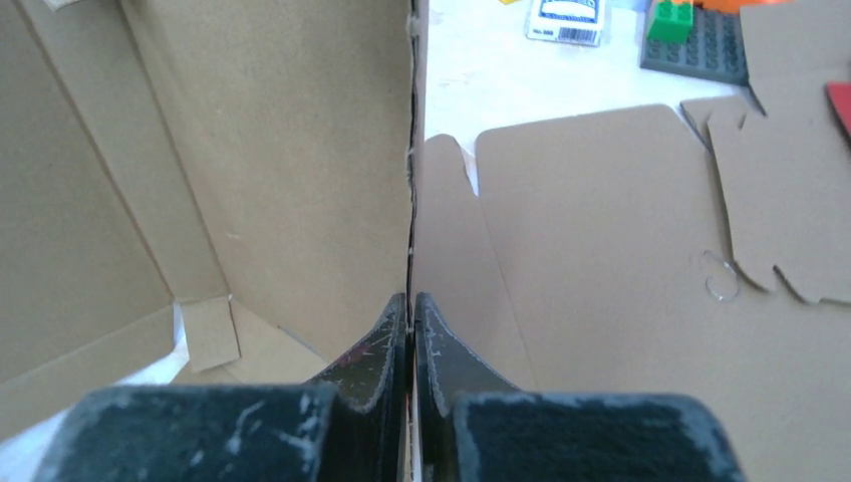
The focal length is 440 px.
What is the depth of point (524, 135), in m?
0.338
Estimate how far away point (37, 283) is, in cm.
19.1
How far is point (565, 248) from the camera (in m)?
0.283
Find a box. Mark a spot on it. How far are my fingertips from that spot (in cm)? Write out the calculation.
Where the fingertips would meet: at (414, 304), depth ≈ 14.9 cm
Box: at (565, 20), depth ≈ 39.8 cm
Ahead = object depth - fingertip depth = 39.8 - 14.9 = 24.9 cm
Right of the fingertips ≈ 13.3 cm
Down from the fingertips ≈ -22.7 cm
Straight-line distance = √(ahead² + right² + down²) = √(24.9² + 13.3² + (-22.7)²) = 36.2 cm
